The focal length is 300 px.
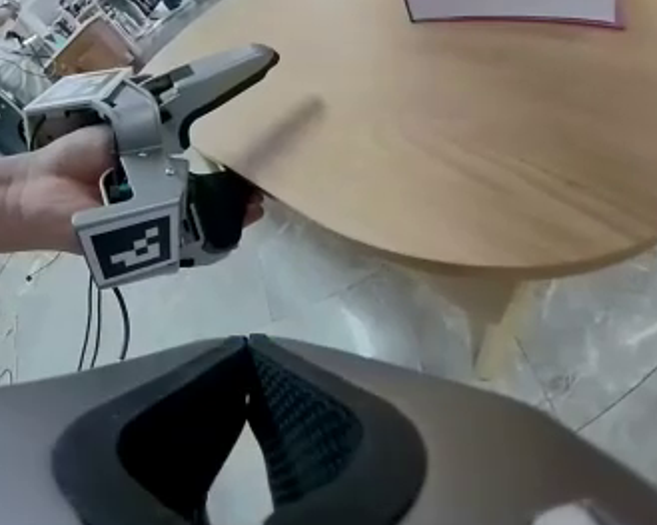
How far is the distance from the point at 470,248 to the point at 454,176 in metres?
0.038

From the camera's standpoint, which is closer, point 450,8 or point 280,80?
point 450,8

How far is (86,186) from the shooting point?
137 millimetres

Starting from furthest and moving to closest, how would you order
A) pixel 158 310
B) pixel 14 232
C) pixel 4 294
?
pixel 4 294 → pixel 158 310 → pixel 14 232

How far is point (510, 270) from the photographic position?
0.402 feet

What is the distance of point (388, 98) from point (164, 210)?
15.5 centimetres

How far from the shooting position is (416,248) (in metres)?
0.137

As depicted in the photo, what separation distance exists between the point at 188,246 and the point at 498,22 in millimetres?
276

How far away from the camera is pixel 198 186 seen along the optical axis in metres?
0.219

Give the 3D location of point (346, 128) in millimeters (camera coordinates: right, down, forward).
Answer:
(14, -84, 183)

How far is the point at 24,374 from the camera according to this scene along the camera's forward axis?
91.9 cm

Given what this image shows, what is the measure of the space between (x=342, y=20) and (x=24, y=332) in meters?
1.816

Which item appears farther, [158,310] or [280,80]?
[158,310]

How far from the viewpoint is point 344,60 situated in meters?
0.220

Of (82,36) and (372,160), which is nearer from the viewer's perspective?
(372,160)

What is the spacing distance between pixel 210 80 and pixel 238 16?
434 mm

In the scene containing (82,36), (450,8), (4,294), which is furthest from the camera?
(4,294)

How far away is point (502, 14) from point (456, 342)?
1.572 ft

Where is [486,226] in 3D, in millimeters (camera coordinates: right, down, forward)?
(68, -13, 129)

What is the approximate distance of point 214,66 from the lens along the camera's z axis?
15.8cm

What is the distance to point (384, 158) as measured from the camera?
0.163m

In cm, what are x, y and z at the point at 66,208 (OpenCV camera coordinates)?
(-14.1, -2.2, 12.3)

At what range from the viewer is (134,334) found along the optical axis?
81.1 cm
